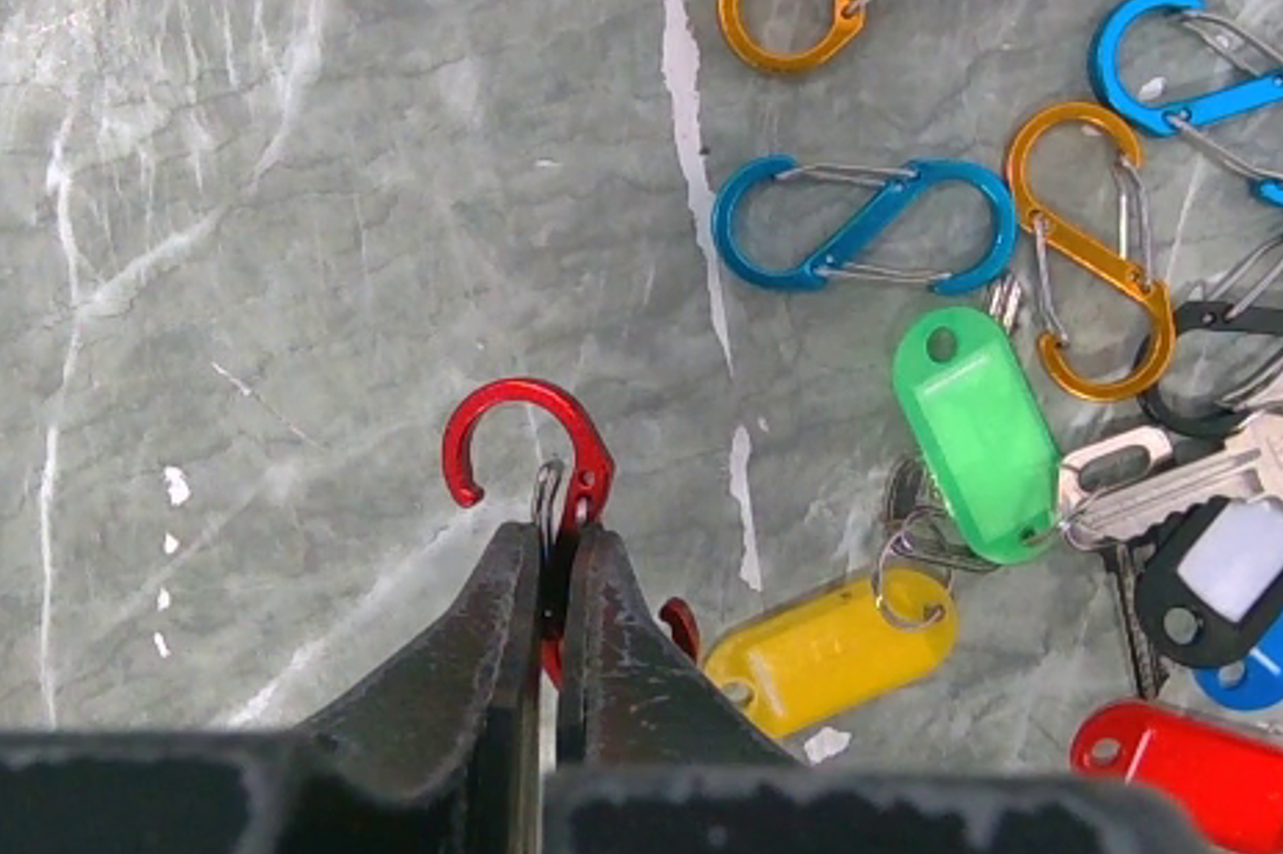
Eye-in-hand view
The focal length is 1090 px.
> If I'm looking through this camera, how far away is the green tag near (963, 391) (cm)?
18.8 cm
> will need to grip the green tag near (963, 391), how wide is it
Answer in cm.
2.2 cm
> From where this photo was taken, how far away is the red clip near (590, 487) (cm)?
15.2 cm
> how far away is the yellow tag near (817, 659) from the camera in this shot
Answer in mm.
198 mm
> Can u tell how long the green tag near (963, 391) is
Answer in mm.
48 mm
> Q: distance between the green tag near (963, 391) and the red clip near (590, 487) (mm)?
75 mm
